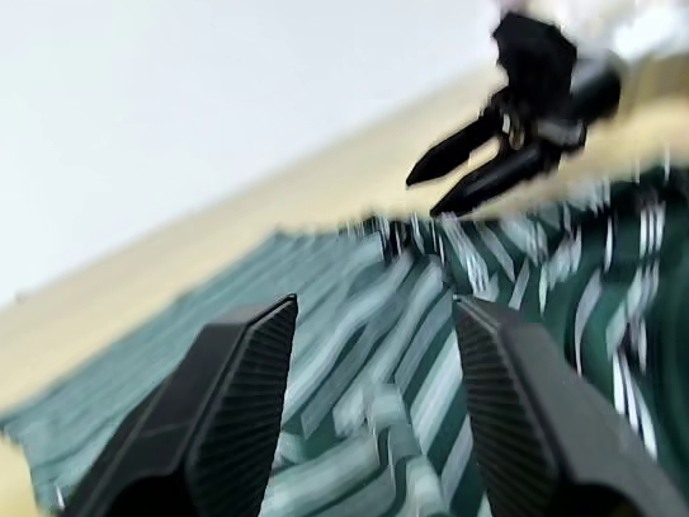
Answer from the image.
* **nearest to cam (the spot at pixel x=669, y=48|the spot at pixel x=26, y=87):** The spot at pixel x=669, y=48.
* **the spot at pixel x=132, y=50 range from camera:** 0.627 m.
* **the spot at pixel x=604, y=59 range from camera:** 0.255 m.
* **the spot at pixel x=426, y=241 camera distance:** 0.327 m.
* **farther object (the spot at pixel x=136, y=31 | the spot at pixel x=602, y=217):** The spot at pixel x=136, y=31.
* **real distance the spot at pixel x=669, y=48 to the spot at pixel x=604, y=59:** 0.042 m.
